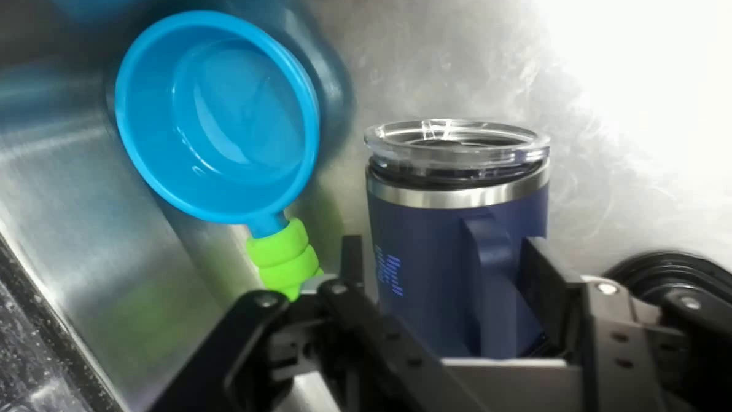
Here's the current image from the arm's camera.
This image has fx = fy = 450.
Is the navy mug at [424, 260] in front of pixel [310, 55], as seen from the camera? Answer yes or no.
Answer: Yes
Distance of pixel [27, 146] from the lens?
Answer: 22.3 centimetres
camera to pixel [16, 23] longer than camera to pixel [619, 387]? Answer yes or no.
Answer: Yes
Guess how far pixel [32, 28] is from the lens.
Answer: 19.7 centimetres
